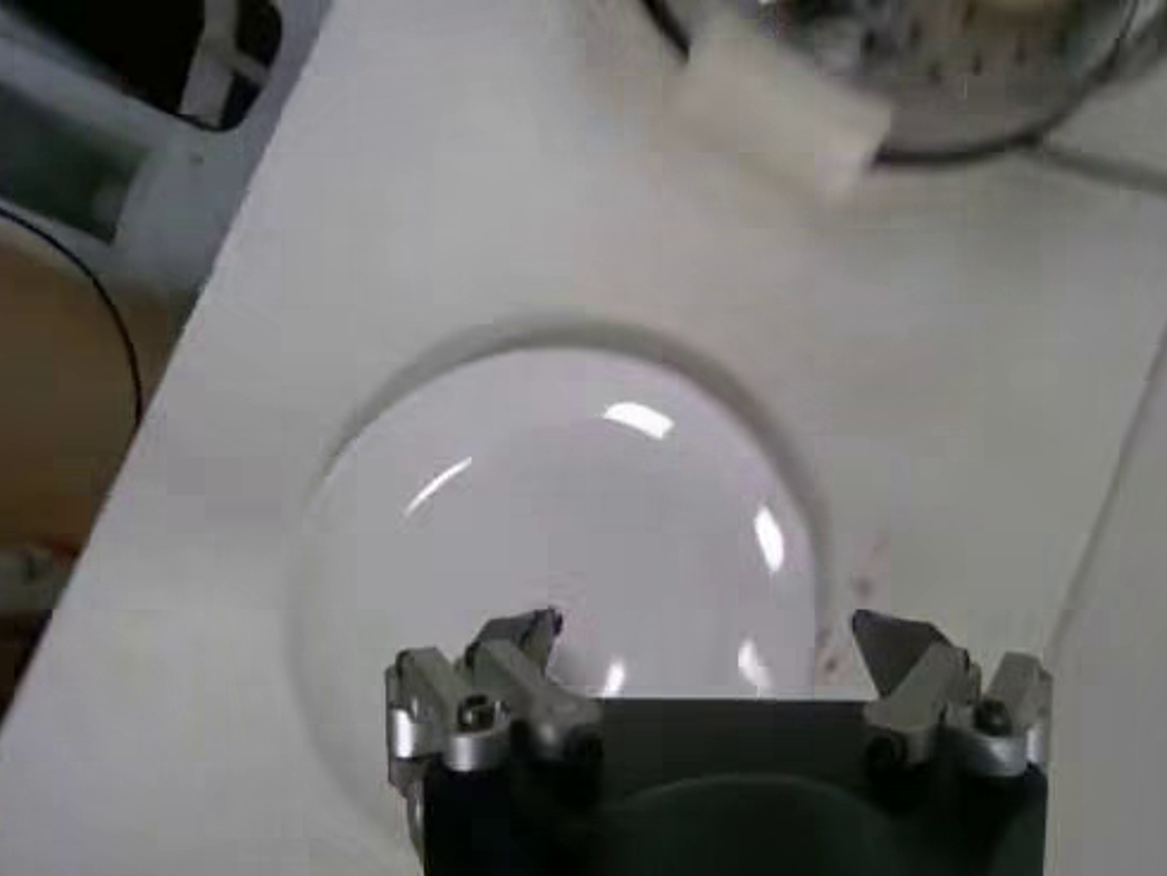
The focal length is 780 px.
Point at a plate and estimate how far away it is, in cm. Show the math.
Location: (565, 524)
Edges: (317, 580), (791, 499)
Size in the image = √((791 − 317)² + (580 − 499)²) = 481 px
Actual size ≈ 28.2 cm
Depth = focal length × actual size / size in the image = 780 × 28.2 / 481 = 45.7 cm
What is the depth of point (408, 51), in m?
0.466
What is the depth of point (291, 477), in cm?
45.3
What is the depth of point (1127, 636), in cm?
51.6
